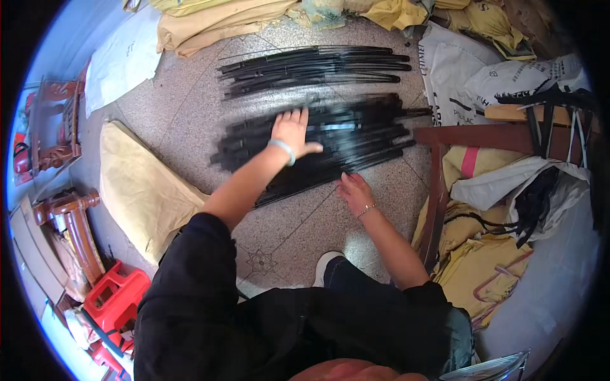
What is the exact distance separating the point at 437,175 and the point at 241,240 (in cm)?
62.1

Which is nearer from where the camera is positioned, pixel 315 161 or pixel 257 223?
pixel 315 161

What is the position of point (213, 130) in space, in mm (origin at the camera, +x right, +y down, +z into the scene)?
(-294, -171, 539)

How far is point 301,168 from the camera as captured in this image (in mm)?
542

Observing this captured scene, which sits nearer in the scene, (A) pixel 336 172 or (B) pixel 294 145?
(B) pixel 294 145

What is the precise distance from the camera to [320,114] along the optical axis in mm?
501

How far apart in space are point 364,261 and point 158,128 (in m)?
0.893

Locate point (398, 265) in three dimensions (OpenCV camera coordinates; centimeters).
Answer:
(17.9, 15.9, 33.6)

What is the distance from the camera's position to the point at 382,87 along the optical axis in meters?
0.487

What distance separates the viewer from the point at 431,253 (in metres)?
0.447

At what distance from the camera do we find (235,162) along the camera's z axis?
53.4 cm

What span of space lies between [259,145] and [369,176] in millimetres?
322

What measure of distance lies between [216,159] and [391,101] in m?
0.551

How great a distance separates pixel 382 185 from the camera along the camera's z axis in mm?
554

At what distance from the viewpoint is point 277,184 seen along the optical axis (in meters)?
0.554

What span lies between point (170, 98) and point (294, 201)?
1.936 feet

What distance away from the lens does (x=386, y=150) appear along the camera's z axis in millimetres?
527

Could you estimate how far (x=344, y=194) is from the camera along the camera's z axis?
1.716 feet

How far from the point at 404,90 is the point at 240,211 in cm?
54.4

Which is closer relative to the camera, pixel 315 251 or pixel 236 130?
pixel 236 130

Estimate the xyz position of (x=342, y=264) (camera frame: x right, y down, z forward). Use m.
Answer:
(0.086, 0.201, 0.463)
